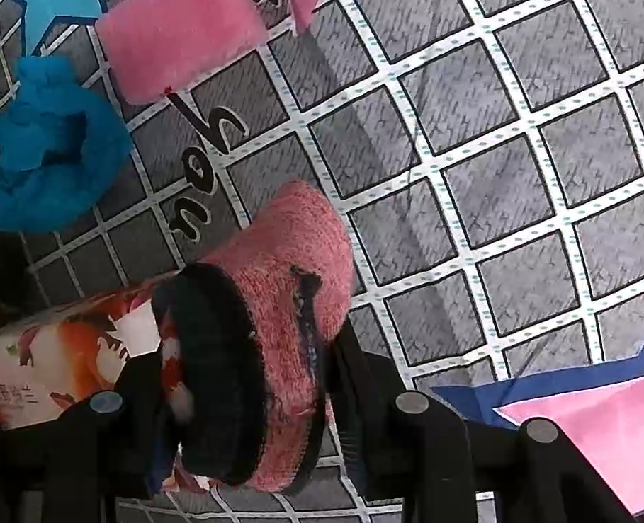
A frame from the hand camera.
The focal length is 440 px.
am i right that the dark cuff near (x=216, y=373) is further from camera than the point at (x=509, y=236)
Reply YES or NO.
NO
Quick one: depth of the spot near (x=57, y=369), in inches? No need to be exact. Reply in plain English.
Somewhere near 7in.
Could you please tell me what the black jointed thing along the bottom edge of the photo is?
A gripper
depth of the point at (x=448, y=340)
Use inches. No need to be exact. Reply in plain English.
7in or so.
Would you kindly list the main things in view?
Pink and black knitted item, bunched blue item, pink pieces, colourful printed item, grey checked fabric, black gripper
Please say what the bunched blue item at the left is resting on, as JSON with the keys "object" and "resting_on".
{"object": "bunched blue item", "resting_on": "grey checked fabric"}
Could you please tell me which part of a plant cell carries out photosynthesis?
The chloroplast
